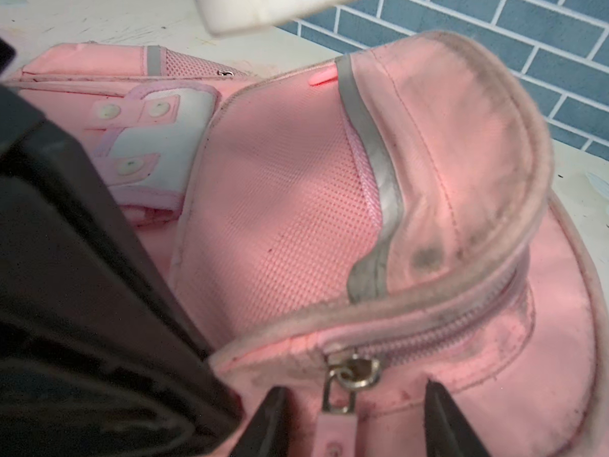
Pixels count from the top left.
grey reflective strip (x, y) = (382, 178)
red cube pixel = not found
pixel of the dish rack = no dish rack in view
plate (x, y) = not in view
